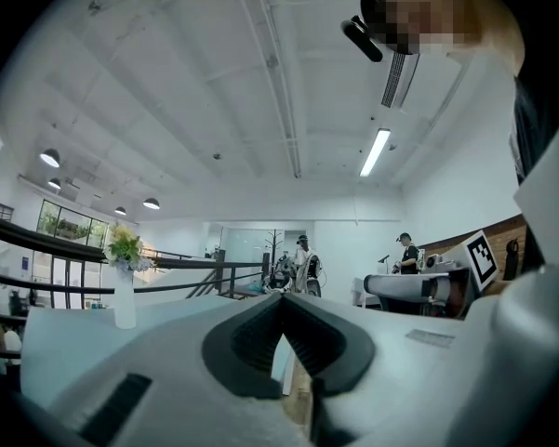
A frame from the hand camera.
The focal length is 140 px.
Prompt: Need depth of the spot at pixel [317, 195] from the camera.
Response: 11.9 ft.

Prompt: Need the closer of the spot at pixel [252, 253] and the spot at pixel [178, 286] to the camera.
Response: The spot at pixel [178, 286].

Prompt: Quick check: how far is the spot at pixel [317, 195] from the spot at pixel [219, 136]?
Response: 9.2 ft.

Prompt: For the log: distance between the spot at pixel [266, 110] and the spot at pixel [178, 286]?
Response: 9.6 ft.

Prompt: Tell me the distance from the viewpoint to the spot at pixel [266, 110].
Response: 7.0 ft.

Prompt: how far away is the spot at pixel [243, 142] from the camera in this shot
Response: 9.7 ft.

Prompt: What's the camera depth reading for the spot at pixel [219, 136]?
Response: 9.0 ft.

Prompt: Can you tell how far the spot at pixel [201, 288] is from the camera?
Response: 9.6 ft.

